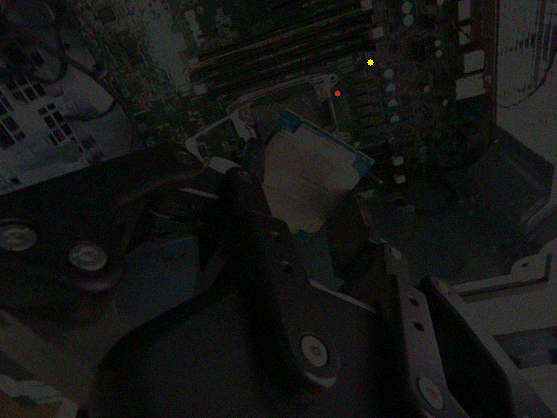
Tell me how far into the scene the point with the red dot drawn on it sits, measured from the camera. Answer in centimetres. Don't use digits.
Thirty centimetres.

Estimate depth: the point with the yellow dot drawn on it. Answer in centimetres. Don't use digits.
Twenty-nine centimetres.

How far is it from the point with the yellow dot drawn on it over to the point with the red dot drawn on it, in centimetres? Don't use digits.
Four centimetres.

